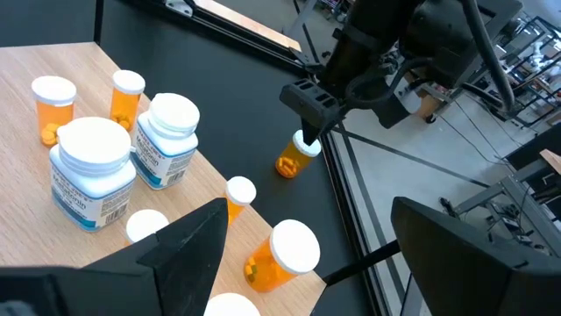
So that the arms' paths don't cross, which object should the right-hand arm in the image handle, the white cap @ (294, 245) or the white bottle @ (164, 140)?
Answer:
The white cap.
In a mirror-image copy of this photo, is the white cap @ (294, 245) to the right or left of the white bottle @ (164, 140)?
Answer:
Left.
If the picture were flipped upside down, would the white cap @ (294, 245) be below the white bottle @ (164, 140)?
Answer:
No.
